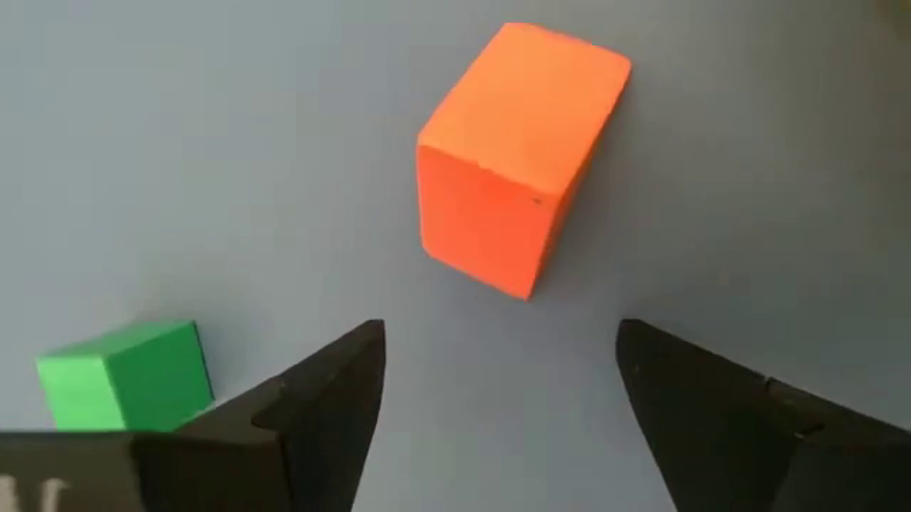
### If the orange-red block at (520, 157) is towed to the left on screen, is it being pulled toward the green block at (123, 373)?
Yes.

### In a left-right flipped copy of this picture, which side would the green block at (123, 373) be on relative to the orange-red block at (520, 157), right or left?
Right.

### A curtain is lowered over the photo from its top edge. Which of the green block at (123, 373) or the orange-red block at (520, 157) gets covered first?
The orange-red block.

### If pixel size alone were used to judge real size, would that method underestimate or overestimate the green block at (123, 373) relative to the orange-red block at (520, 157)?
Underestimate.

